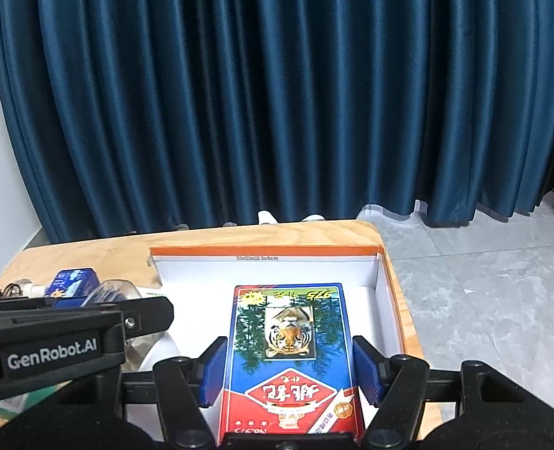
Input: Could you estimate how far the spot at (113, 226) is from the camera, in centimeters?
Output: around 95.2 cm
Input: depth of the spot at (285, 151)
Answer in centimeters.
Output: around 88.0 cm
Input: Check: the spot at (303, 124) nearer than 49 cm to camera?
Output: nope
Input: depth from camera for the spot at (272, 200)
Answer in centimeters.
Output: around 98.9 cm
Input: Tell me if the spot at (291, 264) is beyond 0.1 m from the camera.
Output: yep
